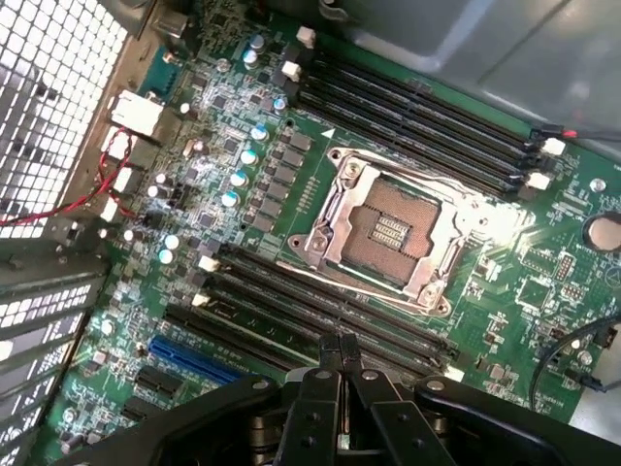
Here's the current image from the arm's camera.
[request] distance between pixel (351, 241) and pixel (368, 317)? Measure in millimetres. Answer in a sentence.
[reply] Between pixel (351, 241) and pixel (368, 317), the distance is 45 millimeters.
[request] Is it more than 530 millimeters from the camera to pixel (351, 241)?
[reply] No.
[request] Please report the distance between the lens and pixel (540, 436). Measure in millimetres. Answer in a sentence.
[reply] Pixel (540, 436) is at a depth of 80 millimeters.
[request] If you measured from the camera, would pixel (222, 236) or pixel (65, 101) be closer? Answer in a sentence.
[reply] In the depth comparison of pixel (222, 236) and pixel (65, 101), the closer one is pixel (65, 101).
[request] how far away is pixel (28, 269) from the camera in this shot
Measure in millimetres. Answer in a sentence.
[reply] Relative to the camera, pixel (28, 269) sits at a depth of 175 millimeters.
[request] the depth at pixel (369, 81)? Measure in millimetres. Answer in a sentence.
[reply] Pixel (369, 81) lies at roughly 218 millimeters from the camera.
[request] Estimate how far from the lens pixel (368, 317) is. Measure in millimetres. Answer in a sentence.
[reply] The depth at pixel (368, 317) is 220 millimeters.
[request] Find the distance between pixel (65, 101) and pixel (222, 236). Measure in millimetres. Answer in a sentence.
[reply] The actual distance between pixel (65, 101) and pixel (222, 236) is close to 100 millimeters.
